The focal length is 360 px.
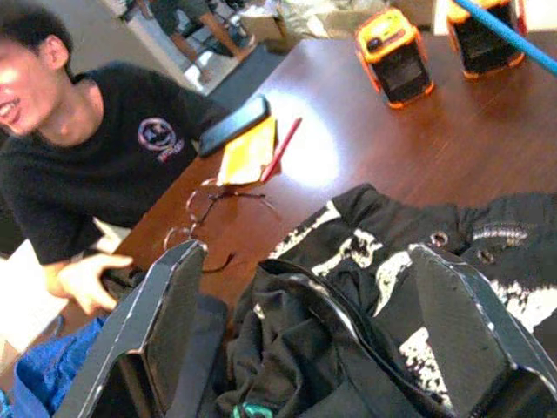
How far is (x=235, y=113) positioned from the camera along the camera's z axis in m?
0.740

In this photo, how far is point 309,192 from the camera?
491 millimetres

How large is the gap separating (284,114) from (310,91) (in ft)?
0.205

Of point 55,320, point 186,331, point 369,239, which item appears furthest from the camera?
point 55,320

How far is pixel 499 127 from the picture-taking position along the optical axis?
36.3 cm

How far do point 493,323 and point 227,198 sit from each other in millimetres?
555

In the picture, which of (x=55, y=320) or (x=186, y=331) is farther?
(x=55, y=320)

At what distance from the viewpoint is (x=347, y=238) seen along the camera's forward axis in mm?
357

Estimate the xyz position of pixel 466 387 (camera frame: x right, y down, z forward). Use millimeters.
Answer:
(42, 40, 79)

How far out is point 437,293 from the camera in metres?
0.096

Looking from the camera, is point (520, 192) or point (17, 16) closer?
point (520, 192)

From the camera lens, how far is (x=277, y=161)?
0.578 metres

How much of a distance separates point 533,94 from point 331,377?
0.343 meters

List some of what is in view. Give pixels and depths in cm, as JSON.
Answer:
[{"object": "black clothing", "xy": [348, 305], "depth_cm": 27.6}]

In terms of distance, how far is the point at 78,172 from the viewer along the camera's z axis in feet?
2.548

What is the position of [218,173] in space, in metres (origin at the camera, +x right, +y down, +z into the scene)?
(-0.119, -0.066, 0.676)

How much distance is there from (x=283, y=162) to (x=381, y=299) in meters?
0.323

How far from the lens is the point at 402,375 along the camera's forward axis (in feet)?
0.766
